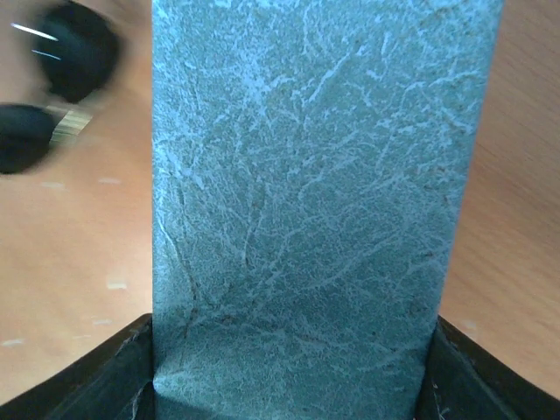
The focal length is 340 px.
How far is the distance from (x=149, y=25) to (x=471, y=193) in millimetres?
209

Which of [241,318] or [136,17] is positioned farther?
[136,17]

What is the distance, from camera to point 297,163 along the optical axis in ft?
0.223

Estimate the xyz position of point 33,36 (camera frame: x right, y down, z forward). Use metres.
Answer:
(-0.142, -0.099, 0.195)

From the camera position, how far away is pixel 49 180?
0.241 meters

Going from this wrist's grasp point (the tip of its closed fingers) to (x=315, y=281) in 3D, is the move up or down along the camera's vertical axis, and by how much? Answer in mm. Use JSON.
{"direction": "up", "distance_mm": 17}

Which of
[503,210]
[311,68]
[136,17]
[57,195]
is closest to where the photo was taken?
[311,68]

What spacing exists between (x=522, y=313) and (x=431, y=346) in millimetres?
115

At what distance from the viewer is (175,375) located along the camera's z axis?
0.262 ft

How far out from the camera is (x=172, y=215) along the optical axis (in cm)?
7.2

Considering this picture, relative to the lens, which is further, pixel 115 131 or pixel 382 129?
pixel 115 131

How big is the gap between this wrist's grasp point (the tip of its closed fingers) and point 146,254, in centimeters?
14.9

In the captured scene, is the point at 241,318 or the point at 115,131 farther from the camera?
the point at 115,131

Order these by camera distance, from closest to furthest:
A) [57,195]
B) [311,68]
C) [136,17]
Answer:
1. [311,68]
2. [136,17]
3. [57,195]

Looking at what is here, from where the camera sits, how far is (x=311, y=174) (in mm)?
68

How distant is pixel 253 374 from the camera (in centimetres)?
7.9

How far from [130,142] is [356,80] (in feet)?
0.625

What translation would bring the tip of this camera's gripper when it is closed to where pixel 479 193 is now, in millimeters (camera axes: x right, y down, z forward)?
(92, -39, 63)

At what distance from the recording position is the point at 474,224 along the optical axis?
0.160m

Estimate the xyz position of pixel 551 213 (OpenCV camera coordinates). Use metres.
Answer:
(0.121, 0.002, 0.150)

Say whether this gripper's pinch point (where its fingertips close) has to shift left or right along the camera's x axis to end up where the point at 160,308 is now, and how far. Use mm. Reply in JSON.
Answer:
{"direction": "left", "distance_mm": 28}

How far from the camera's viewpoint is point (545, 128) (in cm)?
15.0

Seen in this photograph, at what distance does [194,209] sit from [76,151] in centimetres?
20.6

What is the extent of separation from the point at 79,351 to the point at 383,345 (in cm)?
23.7

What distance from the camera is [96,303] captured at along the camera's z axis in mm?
230

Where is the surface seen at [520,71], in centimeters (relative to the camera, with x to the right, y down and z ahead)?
(10.9, -6.2, 15.3)

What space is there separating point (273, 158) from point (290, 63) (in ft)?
0.059
